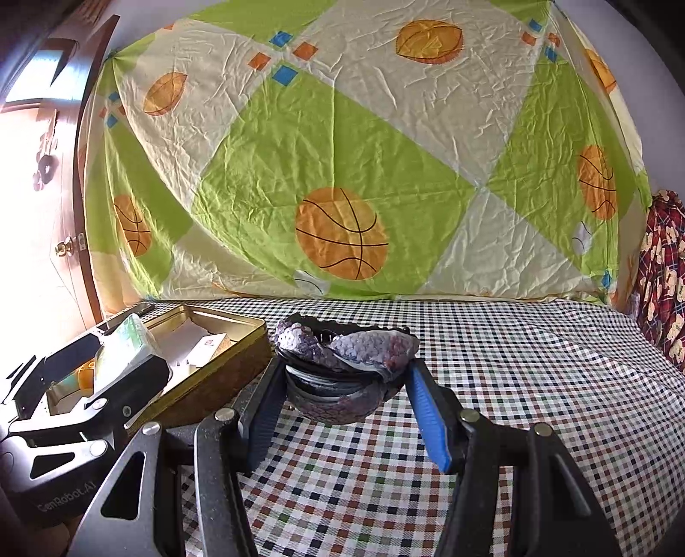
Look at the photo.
- width across the purple sequined pouch (cm): 5
- spatial distance the checkered tablecloth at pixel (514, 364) to the tray at pixel (223, 364) (cm): 33
- farther one between the purple sequined pouch and the checkered tablecloth: checkered tablecloth
